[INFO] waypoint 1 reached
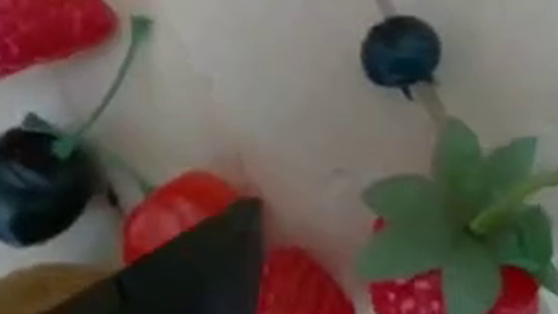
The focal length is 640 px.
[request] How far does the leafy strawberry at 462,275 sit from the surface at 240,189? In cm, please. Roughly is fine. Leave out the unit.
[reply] 6
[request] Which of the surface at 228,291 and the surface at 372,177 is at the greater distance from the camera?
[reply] surface at 372,177
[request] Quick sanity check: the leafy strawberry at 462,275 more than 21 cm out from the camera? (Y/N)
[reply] N
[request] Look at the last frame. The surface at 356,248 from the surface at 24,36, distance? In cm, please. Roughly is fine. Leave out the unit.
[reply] 8
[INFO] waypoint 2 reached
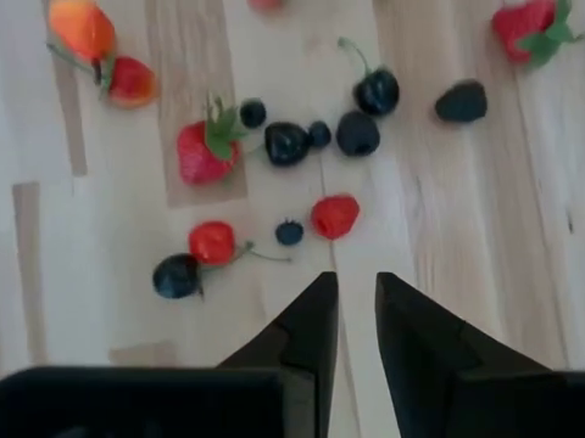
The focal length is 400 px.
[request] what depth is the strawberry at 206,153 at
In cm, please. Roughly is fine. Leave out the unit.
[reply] 20
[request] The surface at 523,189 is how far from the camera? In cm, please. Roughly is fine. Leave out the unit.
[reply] 22
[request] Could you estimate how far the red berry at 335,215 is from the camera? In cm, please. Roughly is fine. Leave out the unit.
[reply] 20
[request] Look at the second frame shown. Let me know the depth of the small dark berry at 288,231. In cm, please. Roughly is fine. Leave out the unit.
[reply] 21
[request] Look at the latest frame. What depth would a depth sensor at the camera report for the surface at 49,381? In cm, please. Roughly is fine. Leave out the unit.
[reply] 4
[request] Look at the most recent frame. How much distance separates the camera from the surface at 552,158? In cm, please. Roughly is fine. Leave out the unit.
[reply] 22
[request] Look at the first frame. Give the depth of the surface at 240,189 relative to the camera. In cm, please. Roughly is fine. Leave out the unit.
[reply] 14
